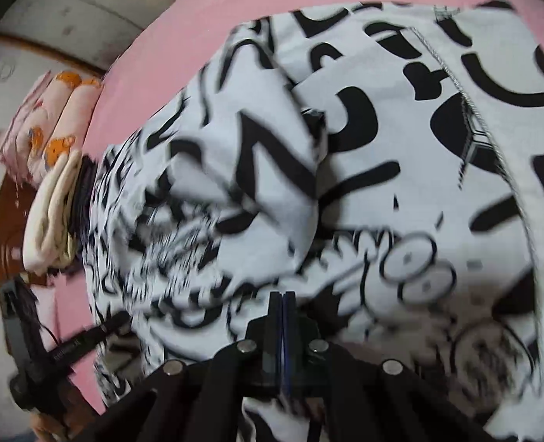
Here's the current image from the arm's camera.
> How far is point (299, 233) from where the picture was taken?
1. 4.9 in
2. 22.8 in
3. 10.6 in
1.
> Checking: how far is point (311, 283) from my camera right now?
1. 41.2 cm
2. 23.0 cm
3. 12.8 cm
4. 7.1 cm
3.
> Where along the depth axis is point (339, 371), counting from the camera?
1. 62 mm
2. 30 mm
1.
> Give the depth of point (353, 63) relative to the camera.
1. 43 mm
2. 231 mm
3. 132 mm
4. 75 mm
3.
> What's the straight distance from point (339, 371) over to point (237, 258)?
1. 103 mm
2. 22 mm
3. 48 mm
1.
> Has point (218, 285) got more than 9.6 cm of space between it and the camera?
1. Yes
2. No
1.
